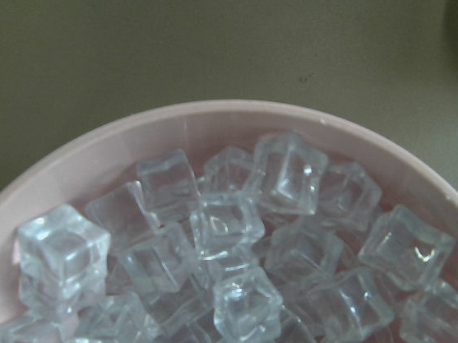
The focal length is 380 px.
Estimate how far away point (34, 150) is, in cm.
20.8
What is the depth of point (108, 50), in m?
0.213
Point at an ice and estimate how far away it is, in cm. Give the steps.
Position in the image: (247, 304)
Edge pixels: (214, 325), (278, 293)
Span in the image = √((278 − 214)² + (325 − 293)²) = 72 px
Real span ≈ 3.0 cm
Depth = focal length × real span ÷ span in the image = 380 × 3.0 ÷ 72 = 15.8 cm
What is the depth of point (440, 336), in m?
0.139
